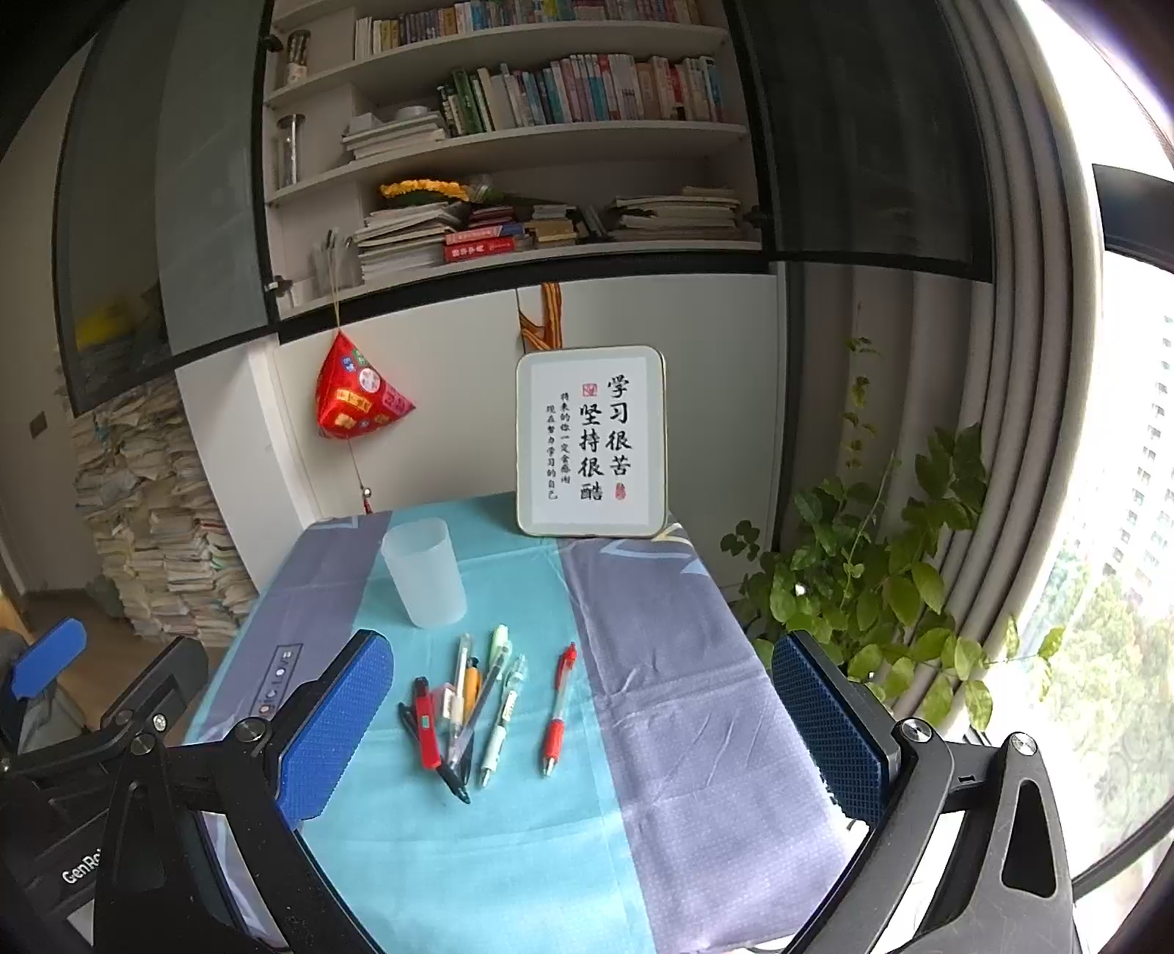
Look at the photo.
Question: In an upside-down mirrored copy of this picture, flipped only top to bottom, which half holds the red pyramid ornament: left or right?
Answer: left

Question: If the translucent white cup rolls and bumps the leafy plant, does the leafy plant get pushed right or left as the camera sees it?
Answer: right

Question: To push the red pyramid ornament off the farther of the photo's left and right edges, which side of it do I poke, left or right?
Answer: left

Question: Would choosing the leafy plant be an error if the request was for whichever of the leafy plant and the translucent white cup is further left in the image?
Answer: yes

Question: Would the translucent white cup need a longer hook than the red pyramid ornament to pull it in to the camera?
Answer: no

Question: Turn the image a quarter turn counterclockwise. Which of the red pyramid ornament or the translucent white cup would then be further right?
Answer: the translucent white cup

